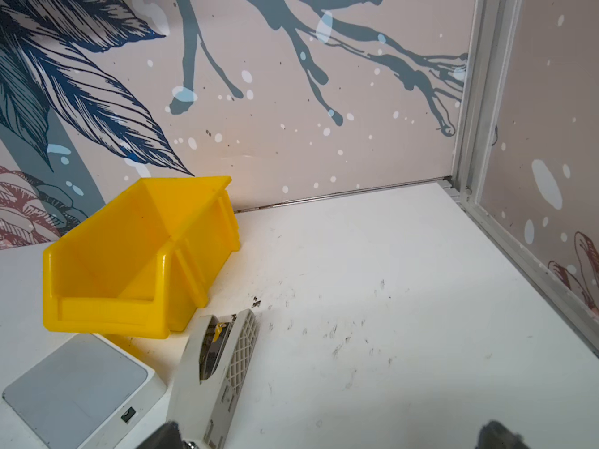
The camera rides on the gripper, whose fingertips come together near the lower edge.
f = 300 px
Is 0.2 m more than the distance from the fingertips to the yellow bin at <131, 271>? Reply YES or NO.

NO

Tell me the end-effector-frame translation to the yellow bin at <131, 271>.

0.230 m left; 0.078 m down; 0.251 m forward

